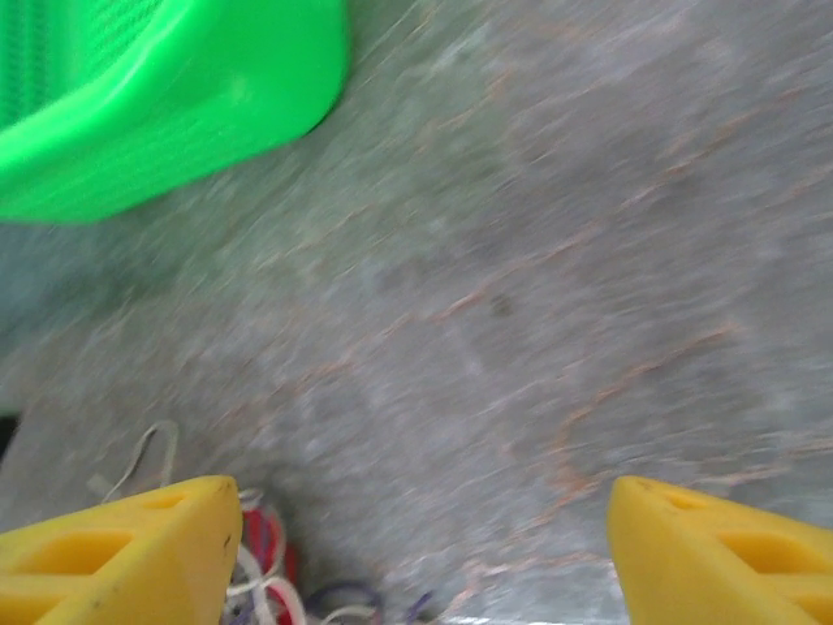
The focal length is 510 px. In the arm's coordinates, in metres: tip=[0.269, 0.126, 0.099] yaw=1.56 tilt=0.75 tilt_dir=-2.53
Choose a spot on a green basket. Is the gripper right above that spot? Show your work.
Green basket: at (132, 98)
Where the gripper would land: (545, 445)
Offset right in the picture ≈ -0.080 m
Offset up in the picture ≈ 0.094 m
Picture right, in the arm's axes = (cos(yaw), sin(yaw)) = (cos(1.56), sin(1.56)) = (0.011, 1.000)
Picture up, in the arm's axes = (-sin(yaw), cos(yaw)) = (-1.000, 0.011)
Move = offset right × picture right + offset up × picture up = -0.080 × (0.011, 1.000) + 0.094 × (-1.000, 0.011) = (-0.095, -0.079) m
Target = tip + move = (0.269, 0.126) + (-0.095, -0.079) = (0.174, 0.047) m
Length of the move = √((-0.095)² + (-0.079)²) = 0.124 m
Lined up (within 0.02 m)? 0.124 ≥ 0.02, so no
